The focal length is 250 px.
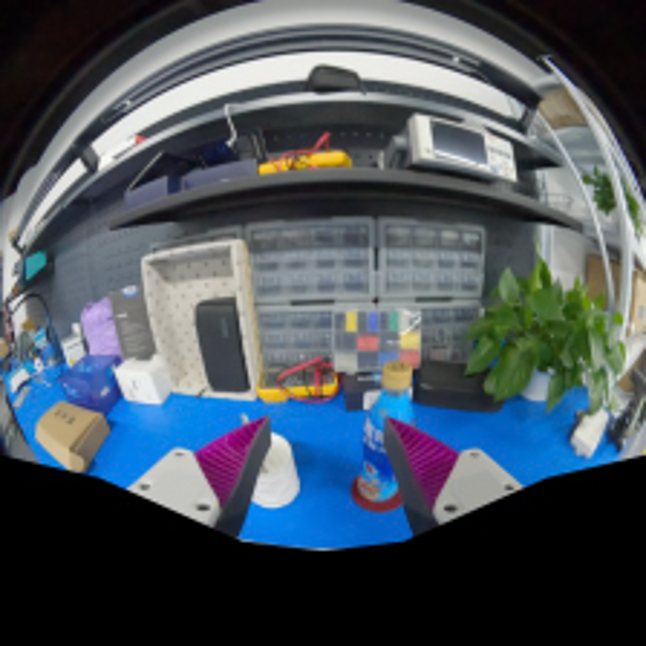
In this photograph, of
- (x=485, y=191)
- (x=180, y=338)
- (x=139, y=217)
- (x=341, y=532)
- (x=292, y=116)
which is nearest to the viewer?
(x=341, y=532)

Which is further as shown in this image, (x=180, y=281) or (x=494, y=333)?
(x=180, y=281)

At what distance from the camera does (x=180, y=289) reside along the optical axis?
21.15 inches

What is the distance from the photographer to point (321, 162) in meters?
0.381

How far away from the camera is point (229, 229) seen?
19.90 inches

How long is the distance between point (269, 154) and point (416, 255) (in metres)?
0.480

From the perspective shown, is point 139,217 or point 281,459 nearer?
point 281,459

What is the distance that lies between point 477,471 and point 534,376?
1.798ft

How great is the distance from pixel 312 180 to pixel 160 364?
53.3 cm

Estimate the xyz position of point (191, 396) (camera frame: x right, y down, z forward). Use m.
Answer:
(-0.330, 0.186, 0.545)

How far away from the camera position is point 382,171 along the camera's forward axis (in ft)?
1.124

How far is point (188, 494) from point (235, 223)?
0.714 m

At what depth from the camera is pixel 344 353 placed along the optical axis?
534 millimetres

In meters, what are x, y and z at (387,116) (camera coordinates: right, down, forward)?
(0.152, -0.492, 0.436)

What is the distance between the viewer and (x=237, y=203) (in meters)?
0.583

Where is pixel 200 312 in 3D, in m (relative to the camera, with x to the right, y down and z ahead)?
(-0.255, -0.018, 0.474)

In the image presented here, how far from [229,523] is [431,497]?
0.072 m

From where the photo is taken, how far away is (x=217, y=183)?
0.350 meters

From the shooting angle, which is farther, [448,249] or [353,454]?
[448,249]

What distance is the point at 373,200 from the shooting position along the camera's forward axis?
2.034 feet

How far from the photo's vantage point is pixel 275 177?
0.351 metres

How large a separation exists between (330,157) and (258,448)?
17.39 inches

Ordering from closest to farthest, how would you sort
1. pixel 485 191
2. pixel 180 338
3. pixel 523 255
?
pixel 485 191 → pixel 180 338 → pixel 523 255
